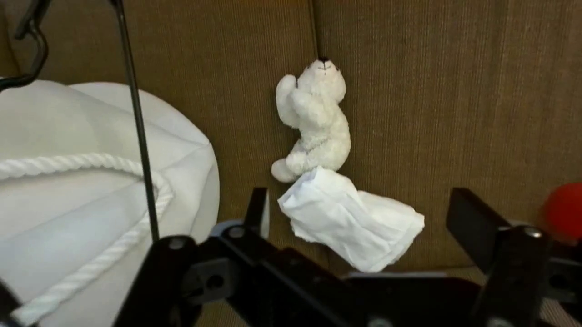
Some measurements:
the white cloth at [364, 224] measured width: 10.6 cm
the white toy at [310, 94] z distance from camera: 45.5 cm
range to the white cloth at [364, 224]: 47.8 cm
